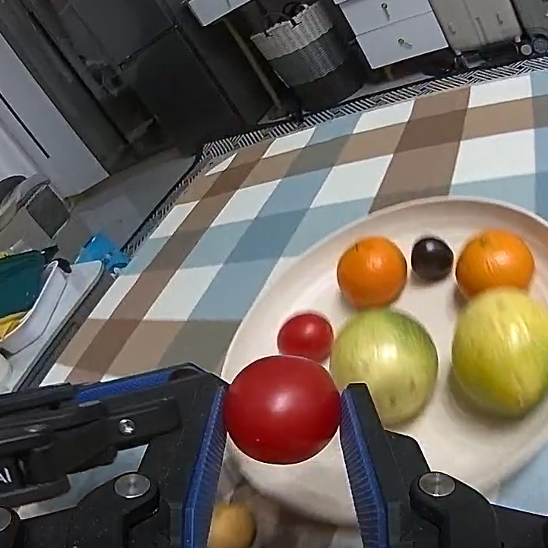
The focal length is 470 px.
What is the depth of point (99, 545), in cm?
6.3
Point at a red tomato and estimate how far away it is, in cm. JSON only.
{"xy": [281, 409], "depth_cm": 12.3}
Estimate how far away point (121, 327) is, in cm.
49.2
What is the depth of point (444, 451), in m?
0.21
